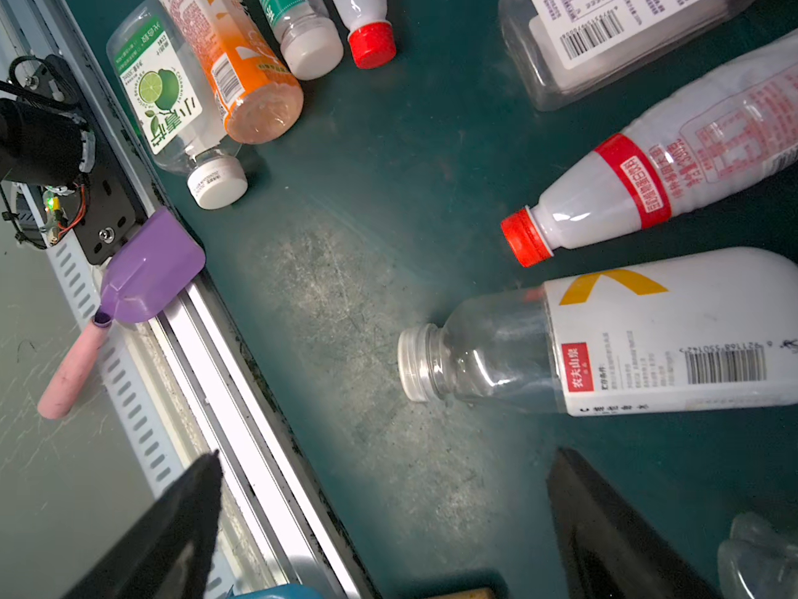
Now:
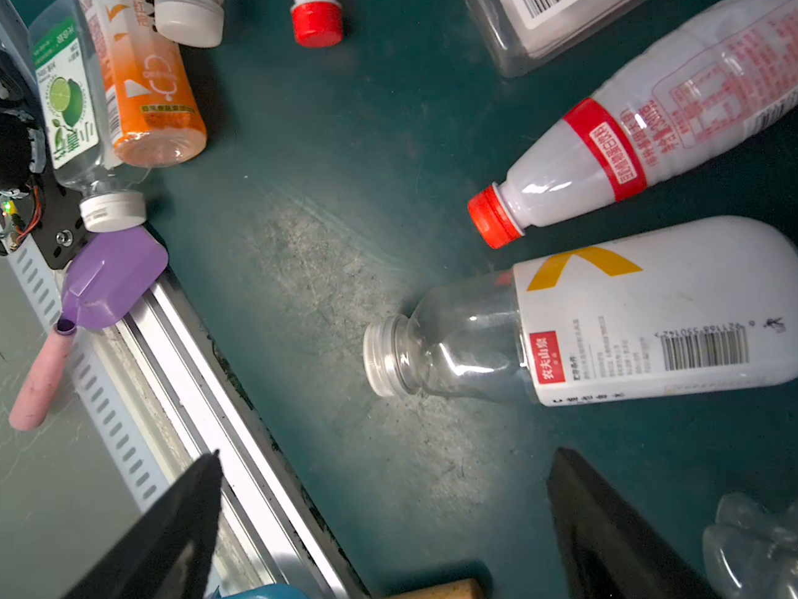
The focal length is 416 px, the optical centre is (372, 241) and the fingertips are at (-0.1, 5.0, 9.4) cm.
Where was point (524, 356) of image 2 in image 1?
[556, 365]
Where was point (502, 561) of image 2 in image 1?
[518, 571]
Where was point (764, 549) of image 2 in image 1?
[777, 565]
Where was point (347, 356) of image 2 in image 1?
[374, 362]
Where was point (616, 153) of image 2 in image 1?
[645, 184]
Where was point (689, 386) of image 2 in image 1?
[709, 401]
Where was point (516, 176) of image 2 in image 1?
[548, 200]
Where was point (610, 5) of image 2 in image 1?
[640, 53]
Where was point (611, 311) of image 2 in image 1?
[639, 327]
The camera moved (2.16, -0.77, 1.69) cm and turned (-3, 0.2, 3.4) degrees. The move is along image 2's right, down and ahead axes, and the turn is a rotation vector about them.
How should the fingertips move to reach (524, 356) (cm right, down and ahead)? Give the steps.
Match in image 1: (556, 365)
Lens distortion: small
With the camera's turn undone = (556, 365) rotated by (3, -0.2, -3.4) degrees = (558, 331)
Disparity in x = 558 - 524 = 34 px
Pixels from centre = 558 - 372 = 186 px
Depth = (focal length * move right - pixels from centre * move ahead) / disparity = (416 * 2.16 - 186 * 1.69) / 34 = (898.56 - 314.34) / 34 = 584.22 / 34 = 17.2 cm
Right of the camera: about 6.3 cm
Down from the camera: about 4.5 cm
Offset = (right, down, depth) - fingertips = (6.3, 4.5, 17.2) - (-0.1, 5.0, 9.4) = (6.4, -0.5, 7.8) cm
Would the fingertips close on that exact spot? no
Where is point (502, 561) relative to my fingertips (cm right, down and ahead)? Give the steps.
Match in image 1: (518, 571)
Lens distortion: small
With the camera's turn undone = (518, 571) rotated by (3, -0.2, -3.4) degrees = (529, 528)
Disparity in y = 528 - 561 = -33 px
Pixels from centre = 528 - 241 = 287 px
Depth = (focal length * move down - pixels from centre * move ahead) / disparity = (416 * (-0.77) - 287 * 1.69) / (-33) = (-320.32 - 485.03) / (-33) = -805.35 / (-33) = 24.4 cm
Right of the camera: about 7.6 cm
Down from the camera: about 17.6 cm
Offset = (right, down, depth) - fingertips = (7.6, 17.6, 24.4) - (-0.1, 5.0, 9.4) = (7.7, 12.6, 15.0) cm
Would the fingertips close on that exact spot? no
